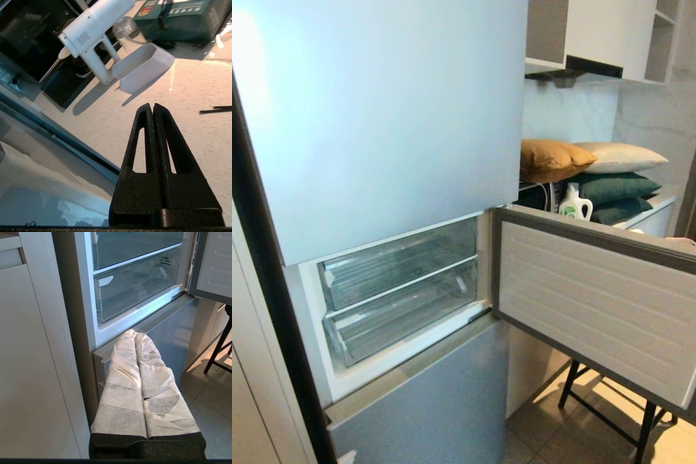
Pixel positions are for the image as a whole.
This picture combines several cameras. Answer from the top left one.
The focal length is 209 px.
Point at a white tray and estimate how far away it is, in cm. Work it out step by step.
Pixel: (143, 65)
Edge pixels: (120, 81), (165, 50)
Size in the image = sqrt((165 - 120)**2 + (81 - 50)**2) = 55 px
Real size ~ 14.1 cm
Depth = focal length * real size / size in the image = 209 * 14.1 / 55 = 53.6 cm
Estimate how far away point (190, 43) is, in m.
0.558
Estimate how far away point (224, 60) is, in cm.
46.5
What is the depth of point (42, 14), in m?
0.811
